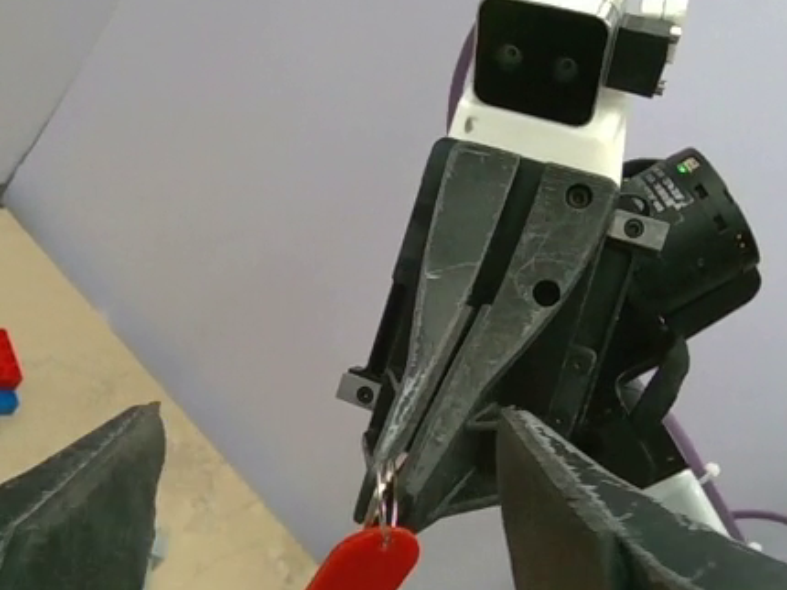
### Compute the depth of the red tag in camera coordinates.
The depth is 15.8 centimeters.

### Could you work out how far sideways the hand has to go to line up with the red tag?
That's 0.7 centimeters to the right.

